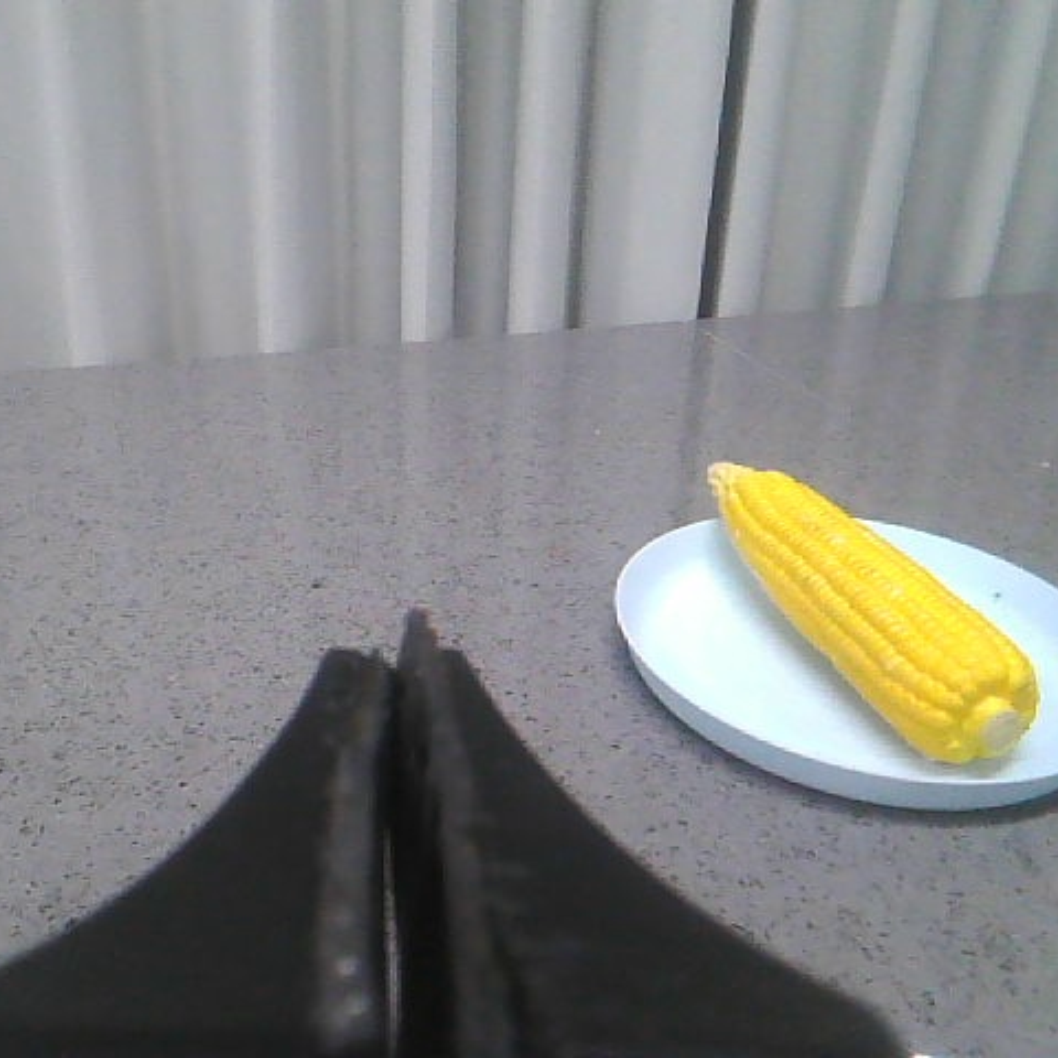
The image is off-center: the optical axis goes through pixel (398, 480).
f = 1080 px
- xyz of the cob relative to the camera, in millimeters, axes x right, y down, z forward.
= (172, 57, 364)
